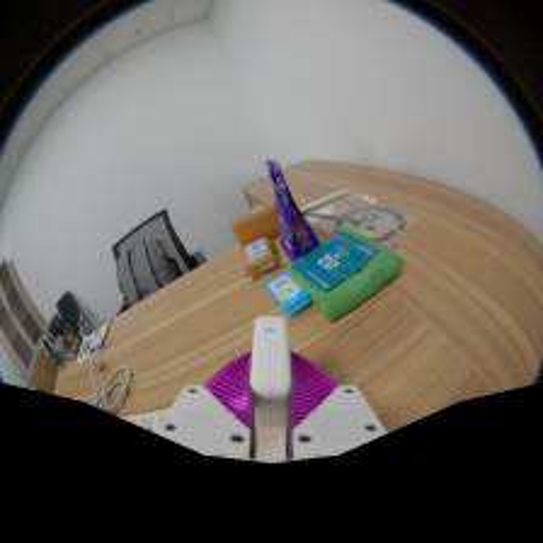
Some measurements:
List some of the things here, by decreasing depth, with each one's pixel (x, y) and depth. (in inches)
black mesh chair: [158, 226]; 38.7 in
gray backpack: [146, 267]; 34.5 in
orange box: [260, 221]; 18.9 in
clear plastic bag: [364, 214]; 17.8 in
brown snack packet: [258, 255]; 16.5 in
purple snack bag: [299, 238]; 14.7 in
blue packet: [282, 287]; 13.2 in
teal packet: [326, 267]; 12.6 in
green cloth: [384, 267]; 11.1 in

